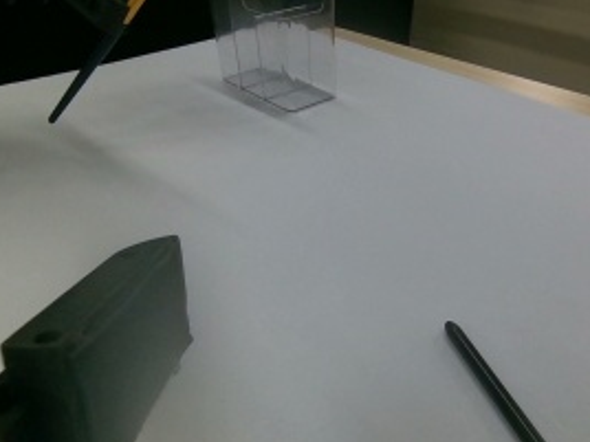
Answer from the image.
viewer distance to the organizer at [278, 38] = 41.7cm
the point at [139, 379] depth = 7.8cm
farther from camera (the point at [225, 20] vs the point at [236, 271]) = the point at [225, 20]
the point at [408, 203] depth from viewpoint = 31.7cm
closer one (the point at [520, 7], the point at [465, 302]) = the point at [465, 302]
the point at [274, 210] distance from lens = 32.4cm
